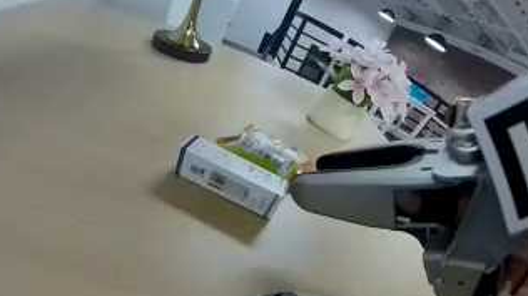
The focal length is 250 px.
[request] Teleop here, how wide is the carton so I can set the jaws (cm)? Round it. Leave out the unit.
[reply] 4
[request] How long is the carton at its longest point (cm)? Round it. Leave out the unit.
[reply] 10
[request] Along the viewing direction, how far away is the carton (cm)? Round it. Leave out the unit.
[reply] 22
